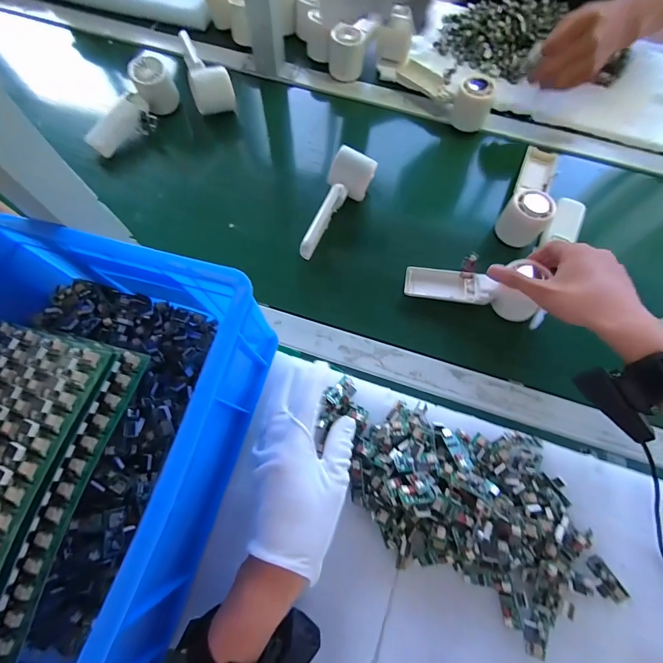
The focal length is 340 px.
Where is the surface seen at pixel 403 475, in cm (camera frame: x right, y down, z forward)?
(6.4, 12.6, 29.8)

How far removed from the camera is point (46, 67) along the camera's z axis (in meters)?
0.82

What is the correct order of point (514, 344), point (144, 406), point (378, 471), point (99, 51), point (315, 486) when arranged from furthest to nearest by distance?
point (99, 51) > point (514, 344) > point (378, 471) > point (144, 406) > point (315, 486)

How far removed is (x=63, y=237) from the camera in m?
0.28

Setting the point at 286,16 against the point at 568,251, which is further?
the point at 286,16

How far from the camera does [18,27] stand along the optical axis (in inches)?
29.32

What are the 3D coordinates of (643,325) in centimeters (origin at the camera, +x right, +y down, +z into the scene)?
(26.6, -0.5, 28.8)

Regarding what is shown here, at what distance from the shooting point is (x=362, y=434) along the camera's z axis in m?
0.34

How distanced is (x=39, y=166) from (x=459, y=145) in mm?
583

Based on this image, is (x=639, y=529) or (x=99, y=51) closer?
(x=639, y=529)

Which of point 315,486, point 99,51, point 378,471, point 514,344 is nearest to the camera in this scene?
point 315,486

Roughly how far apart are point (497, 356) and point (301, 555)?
335 mm

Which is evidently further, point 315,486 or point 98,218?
point 98,218

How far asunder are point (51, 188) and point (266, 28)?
0.44 meters

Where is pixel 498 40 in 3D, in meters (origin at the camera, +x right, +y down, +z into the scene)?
(0.278, -0.485, 0.562)

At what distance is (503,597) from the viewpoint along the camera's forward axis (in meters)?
0.30

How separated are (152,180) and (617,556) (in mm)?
726

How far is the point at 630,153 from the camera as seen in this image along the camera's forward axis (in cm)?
54.5

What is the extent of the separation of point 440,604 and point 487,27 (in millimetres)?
821

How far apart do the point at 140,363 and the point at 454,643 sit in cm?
35.6

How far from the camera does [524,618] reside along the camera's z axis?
11.36 inches

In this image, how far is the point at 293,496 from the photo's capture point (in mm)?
251

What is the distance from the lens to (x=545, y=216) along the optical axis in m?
0.43
